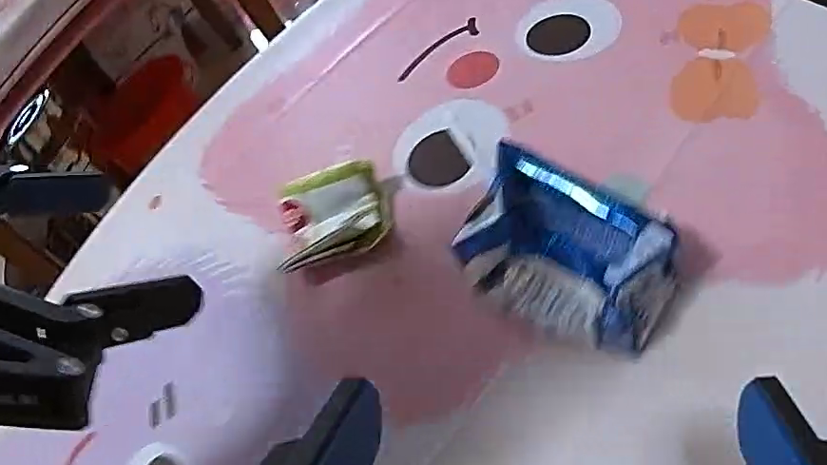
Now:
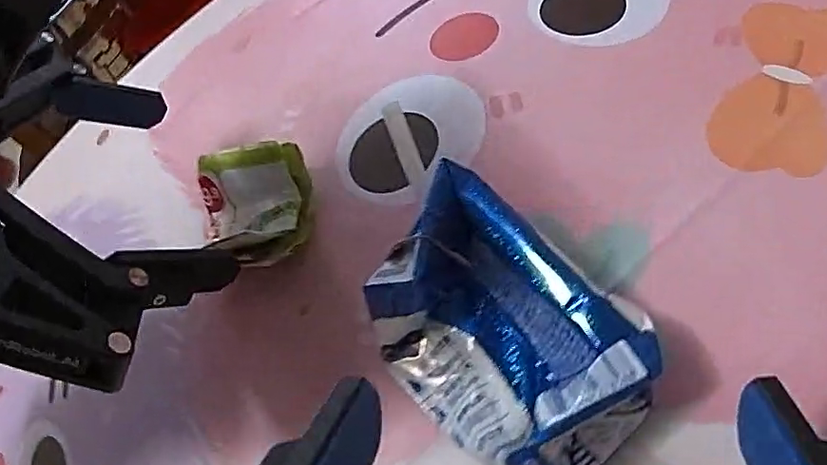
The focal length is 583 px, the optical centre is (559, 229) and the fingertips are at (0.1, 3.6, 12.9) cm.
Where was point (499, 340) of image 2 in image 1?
[566, 251]
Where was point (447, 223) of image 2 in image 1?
[512, 184]
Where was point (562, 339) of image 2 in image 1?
[609, 237]
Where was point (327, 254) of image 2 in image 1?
[407, 237]
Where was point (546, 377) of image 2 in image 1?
[604, 263]
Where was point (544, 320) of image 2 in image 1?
[594, 230]
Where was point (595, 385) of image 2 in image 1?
[640, 255]
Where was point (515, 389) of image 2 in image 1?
[585, 278]
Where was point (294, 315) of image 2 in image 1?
[390, 286]
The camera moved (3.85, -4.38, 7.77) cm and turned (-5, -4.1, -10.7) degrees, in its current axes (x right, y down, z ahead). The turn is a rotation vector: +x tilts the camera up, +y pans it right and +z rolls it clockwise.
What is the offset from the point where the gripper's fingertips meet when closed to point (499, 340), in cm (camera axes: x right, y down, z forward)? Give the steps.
Match in image 1: (566, 251)
Lens distortion: small
Corrected for the turn = (566, 251) rotated by (5, 4.1, 10.7) degrees = (608, 205)
Parallax in y = 205 - 340 = -135 px
Pixels from centre = 205 - 229 = -24 px
Depth = (focal length · move down - pixels from centre · move ahead) / parallax = (583 · (-4.38) - (-24) · 7.77) / (-135) = (-2553.54 - (-186.48)) / (-135) = -2367.06 / (-135) = 17.5 cm
Right of the camera = (x - centre x) · depth / focal length = (499 - 559) · 17.5 / 583 = -1.8 cm
Down from the camera = (y - centre y) · depth / focal length = (340 - 229) · 17.5 / 583 = 3.3 cm
Offset = (right, down, depth) - fingertips = (-1.8, 3.3, 17.5) - (0.1, 3.6, 12.9) = (-1.9, -0.3, 4.6) cm
Would the fingertips close on that exact spot? no
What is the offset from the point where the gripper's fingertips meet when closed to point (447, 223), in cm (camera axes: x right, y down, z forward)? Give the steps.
Match in image 1: (512, 184)
Lens distortion: small
Corrected for the turn = (512, 184) rotated by (5, 4.1, 10.7) degrees = (567, 129)
Parallax in x = 567 - 447 = 120 px
Pixels from centre = 567 - 559 = 8 px
Depth = (focal length · move right - pixels from centre · move ahead) / parallax = (583 · 3.85 - 8 · 7.77) / 120 = (2244.55 - 62.16) / 120 = 2182.39 / 120 = 18.2 cm
Right of the camera = (x - centre x) · depth / focal length = (447 - 559) · 18.2 / 583 = -3.5 cm
Down from the camera = (y - centre y) · depth / focal length = (223 - 229) · 18.2 / 583 = -0.2 cm
Offset = (right, down, depth) - fingertips = (-3.5, -0.2, 18.2) - (0.1, 3.6, 12.9) = (-3.6, -3.8, 5.3) cm
Would the fingertips close on that exact spot? no
